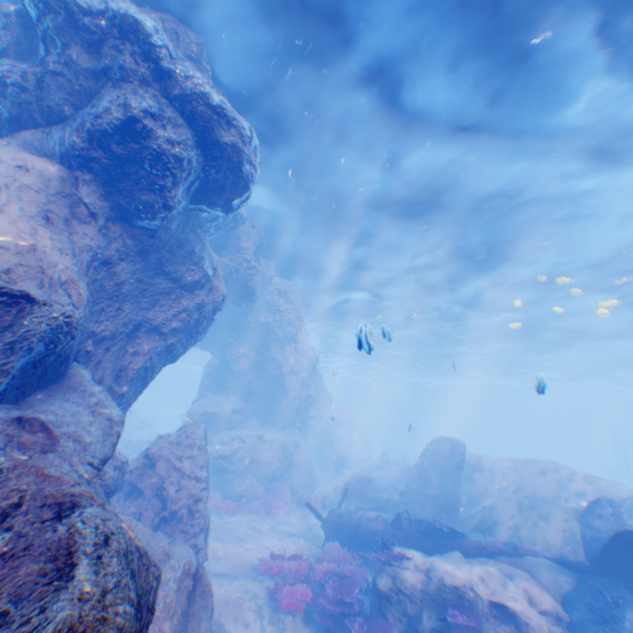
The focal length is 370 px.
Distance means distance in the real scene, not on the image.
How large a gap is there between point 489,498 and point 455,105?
15132 mm

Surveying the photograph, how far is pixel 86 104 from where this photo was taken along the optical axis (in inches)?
286

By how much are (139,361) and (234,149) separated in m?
5.59

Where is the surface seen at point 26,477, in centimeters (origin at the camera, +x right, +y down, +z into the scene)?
(-227, 126, 285)

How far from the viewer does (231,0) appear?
328 inches

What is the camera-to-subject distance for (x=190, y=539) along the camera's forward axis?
388 inches

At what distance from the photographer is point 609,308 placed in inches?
930

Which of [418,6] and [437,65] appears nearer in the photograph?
[418,6]

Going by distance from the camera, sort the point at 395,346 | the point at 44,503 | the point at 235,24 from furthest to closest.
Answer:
1. the point at 395,346
2. the point at 235,24
3. the point at 44,503

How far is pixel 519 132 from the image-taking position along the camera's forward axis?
441 inches

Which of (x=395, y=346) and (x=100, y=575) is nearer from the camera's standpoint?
(x=100, y=575)

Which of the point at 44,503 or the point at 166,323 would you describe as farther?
the point at 166,323

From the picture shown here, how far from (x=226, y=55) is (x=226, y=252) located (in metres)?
8.13

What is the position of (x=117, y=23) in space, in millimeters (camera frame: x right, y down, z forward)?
(-3787, -5571, 6874)

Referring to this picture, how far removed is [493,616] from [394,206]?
13.3 metres

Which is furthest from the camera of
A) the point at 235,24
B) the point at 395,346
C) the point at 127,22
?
the point at 395,346

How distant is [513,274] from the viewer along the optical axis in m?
20.2

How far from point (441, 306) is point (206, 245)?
19112 millimetres

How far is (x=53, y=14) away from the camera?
679 cm

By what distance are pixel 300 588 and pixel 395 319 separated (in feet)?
71.3

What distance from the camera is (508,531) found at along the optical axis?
10.7m

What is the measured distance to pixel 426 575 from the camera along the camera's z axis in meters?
9.05

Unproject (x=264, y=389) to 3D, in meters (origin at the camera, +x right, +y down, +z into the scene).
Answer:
(-3.27, 4.64, 23.24)
